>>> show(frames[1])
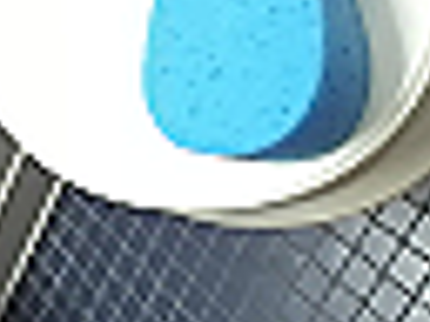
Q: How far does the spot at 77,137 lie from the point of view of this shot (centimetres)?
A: 49.4 cm
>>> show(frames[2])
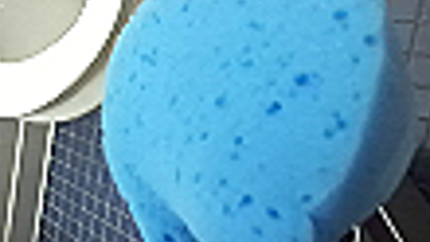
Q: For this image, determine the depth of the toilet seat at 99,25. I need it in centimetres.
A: 35.4 cm
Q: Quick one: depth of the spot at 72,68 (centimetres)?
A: 38.6 cm
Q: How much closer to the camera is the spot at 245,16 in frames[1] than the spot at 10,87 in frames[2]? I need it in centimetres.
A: 16.7 cm
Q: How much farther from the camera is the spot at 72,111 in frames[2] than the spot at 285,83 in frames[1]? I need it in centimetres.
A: 18.2 cm
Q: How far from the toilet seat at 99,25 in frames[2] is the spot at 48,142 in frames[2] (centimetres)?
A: 93.2 cm
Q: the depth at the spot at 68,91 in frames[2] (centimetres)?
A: 41.3 cm
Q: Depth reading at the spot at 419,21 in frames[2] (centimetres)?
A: 58.6 cm
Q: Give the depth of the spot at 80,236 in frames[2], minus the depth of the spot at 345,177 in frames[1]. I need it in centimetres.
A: 69.6 cm
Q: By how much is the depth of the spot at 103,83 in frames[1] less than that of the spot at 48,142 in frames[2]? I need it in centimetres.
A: 65.6 cm
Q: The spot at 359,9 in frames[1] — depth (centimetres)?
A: 31.9 cm
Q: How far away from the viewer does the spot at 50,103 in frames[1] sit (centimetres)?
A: 51.9 cm
